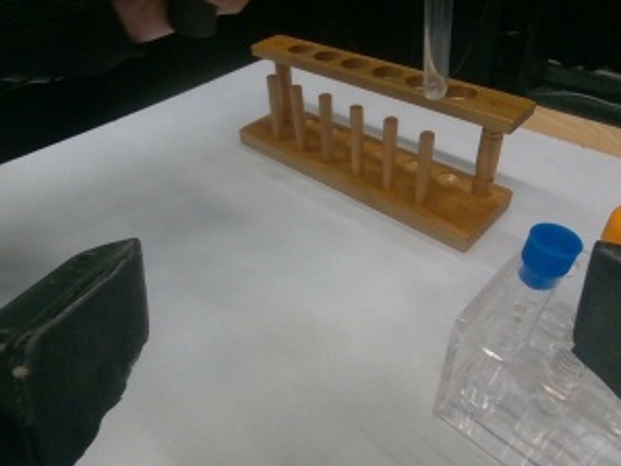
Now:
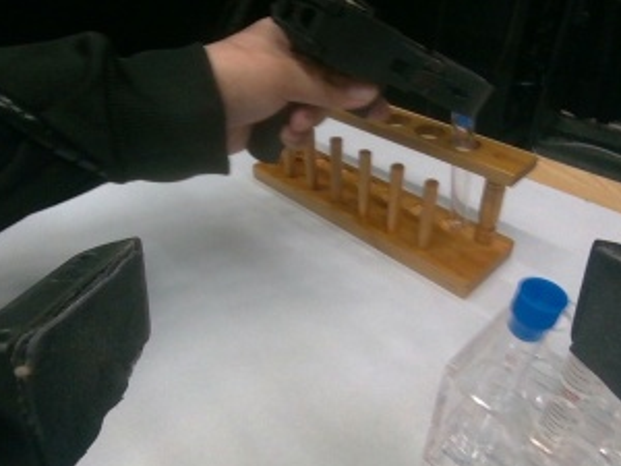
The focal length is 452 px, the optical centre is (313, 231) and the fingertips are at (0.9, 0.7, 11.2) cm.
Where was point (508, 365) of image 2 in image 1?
[518, 315]
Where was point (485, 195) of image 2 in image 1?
[482, 145]
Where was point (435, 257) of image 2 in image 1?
[433, 212]
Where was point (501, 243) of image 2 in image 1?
[500, 194]
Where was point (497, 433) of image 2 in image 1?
[507, 384]
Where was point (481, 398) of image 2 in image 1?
[491, 350]
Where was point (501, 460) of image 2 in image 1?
[511, 409]
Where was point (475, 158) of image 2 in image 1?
[470, 106]
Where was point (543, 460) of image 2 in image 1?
[554, 407]
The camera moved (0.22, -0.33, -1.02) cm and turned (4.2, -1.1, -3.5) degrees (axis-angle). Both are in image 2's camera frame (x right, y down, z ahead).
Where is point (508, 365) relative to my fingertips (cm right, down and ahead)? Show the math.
In image 1: (518, 315)
Lens distortion: small
Without the rotation = (518, 315) rotated by (-4.2, 1.1, 3.5) degrees = (526, 364)
Parallax in x = 526 − 508 = 18 px
Pixels from centre = 526 − 313 = 213 px
Depth = (focal length × move right − pixels from centre × move ahead) ÷ parallax = (452 × 0.22 − 213 × (-1.02)) ÷ 18 = (99.44 − (-217.26)) ÷ 18 = 316.7 ÷ 18 = 17.6 cm
Right of the camera = (x − centre x) × depth ÷ focal length = (508 − 313) × 17.6 ÷ 452 = 7.6 cm
Down from the camera = (y − centre y) × depth ÷ focal length = (365 − 231) × 17.6 ÷ 452 = 5.2 cm
Offset = (right, down, depth) − fingertips = (7.6, 5.2, 17.6) − (0.9, 0.7, 11.2) = (6.7, 4.5, 6.4) cm
Would closing now pinch that exact spot? no
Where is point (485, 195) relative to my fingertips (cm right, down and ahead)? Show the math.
In image 1: (482, 145)
Lens distortion: small
Without the rotation = (482, 145) rotated by (-4.2, 1.1, 3.5) degrees = (494, 189)
Parallax in x = 494 − 485 = 9 px, too small to triangulate
Depth by eye ≈ 31.5 cm
Right of the camera = (x − centre x) × depth ÷ focal length = (485 − 313) × 31.5 ÷ 452 = 12.0 cm
Down from the camera = (y − centre y) × depth ÷ focal length = (195 − 231) × 31.5 ÷ 452 = -2.5 cm
Offset = (right, down, depth) − fingertips = (12.0, -2.5, 31.5) − (0.9, 0.7, 11.2) = (11.1, -3.2, 20.3) cm
Would closing now pinch that exact spot? no
